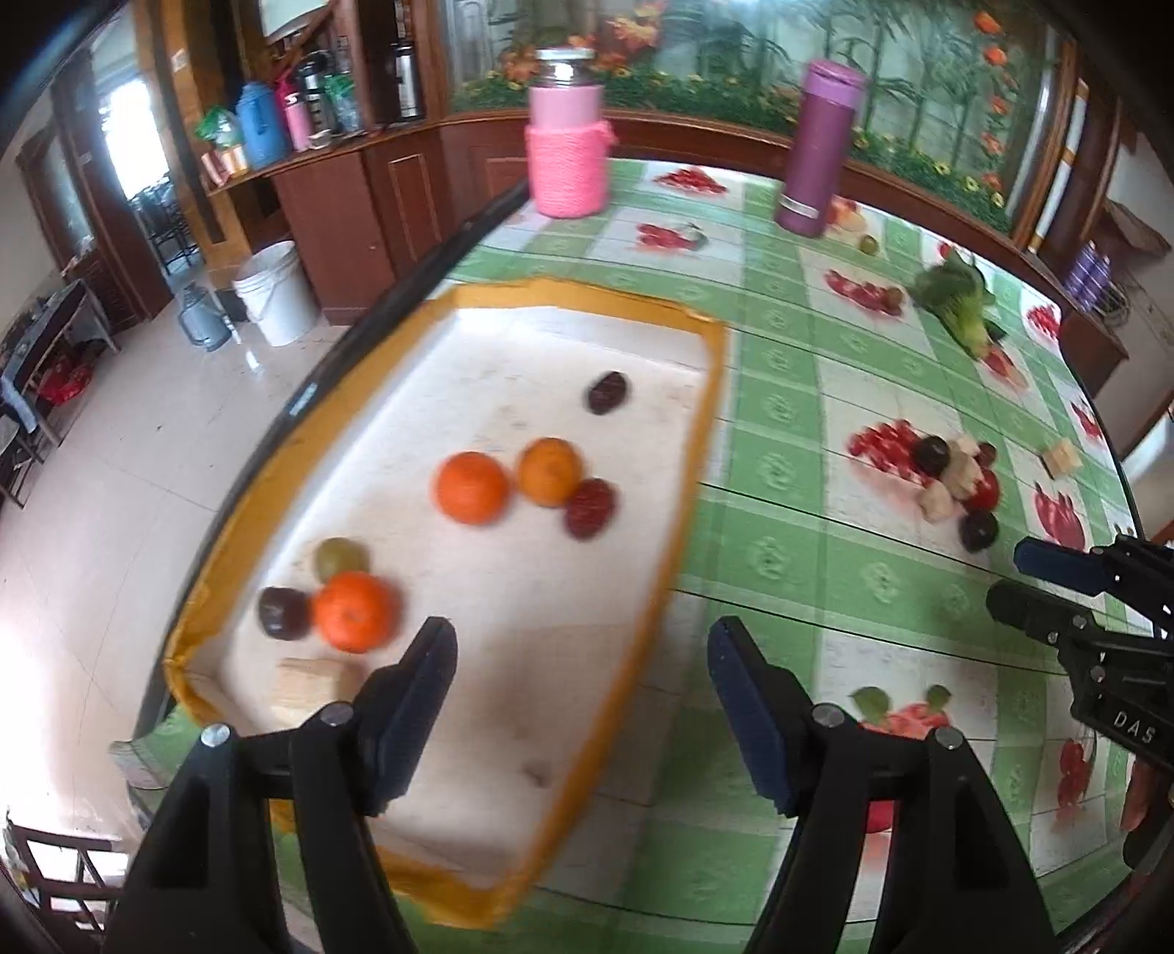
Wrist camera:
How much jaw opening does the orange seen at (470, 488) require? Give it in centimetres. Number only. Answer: 3.4
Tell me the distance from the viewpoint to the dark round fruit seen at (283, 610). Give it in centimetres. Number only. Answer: 16.7
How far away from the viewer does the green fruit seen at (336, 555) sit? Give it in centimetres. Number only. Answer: 18.4
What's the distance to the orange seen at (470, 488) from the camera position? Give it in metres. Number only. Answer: 0.191
